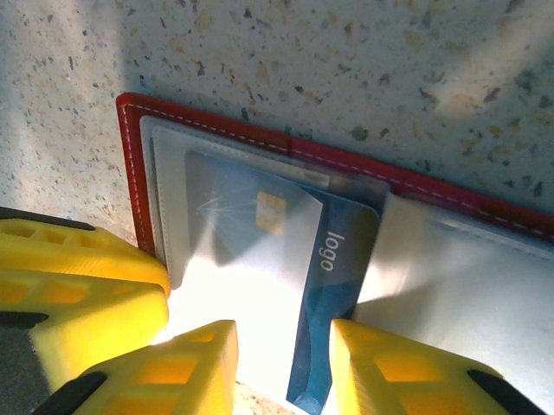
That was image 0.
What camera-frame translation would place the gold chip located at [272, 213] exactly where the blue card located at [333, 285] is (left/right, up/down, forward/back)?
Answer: 1.6 cm to the right, then 1.9 cm down, then 0.1 cm back
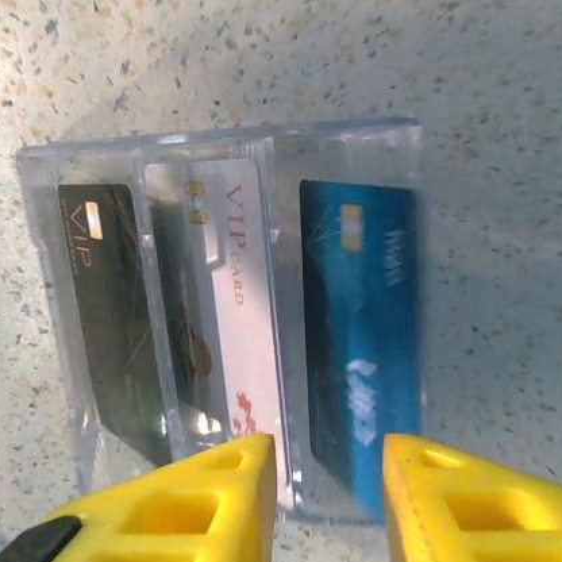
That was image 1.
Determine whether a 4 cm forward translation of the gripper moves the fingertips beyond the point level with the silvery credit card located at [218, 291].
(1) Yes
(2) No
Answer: 2
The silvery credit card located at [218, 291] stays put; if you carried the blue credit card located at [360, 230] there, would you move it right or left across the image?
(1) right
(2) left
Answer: 2
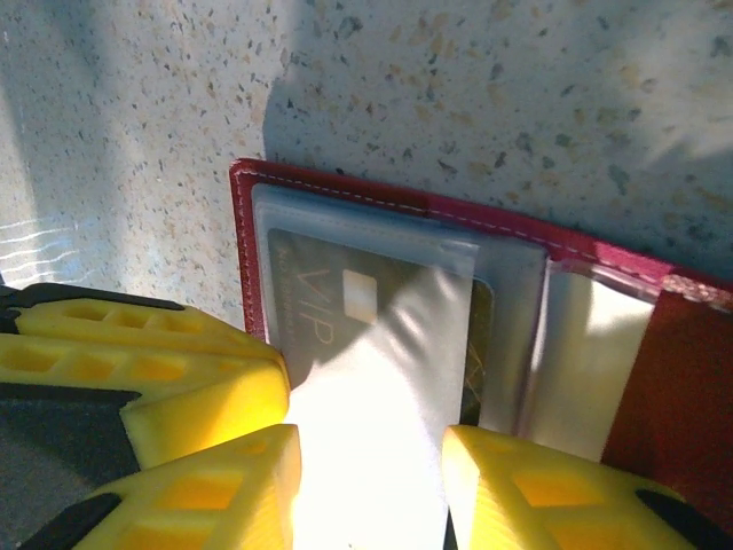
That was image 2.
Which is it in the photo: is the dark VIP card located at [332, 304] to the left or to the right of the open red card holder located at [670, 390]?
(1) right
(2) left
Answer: 2
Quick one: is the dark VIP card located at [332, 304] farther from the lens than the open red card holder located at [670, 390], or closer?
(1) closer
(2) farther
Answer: 2
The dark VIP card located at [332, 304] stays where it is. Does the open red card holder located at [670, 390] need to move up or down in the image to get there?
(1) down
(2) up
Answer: 2
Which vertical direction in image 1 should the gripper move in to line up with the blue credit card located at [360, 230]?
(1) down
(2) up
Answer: 2
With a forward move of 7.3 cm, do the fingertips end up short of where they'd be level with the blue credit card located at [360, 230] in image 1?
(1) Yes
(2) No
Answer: 2
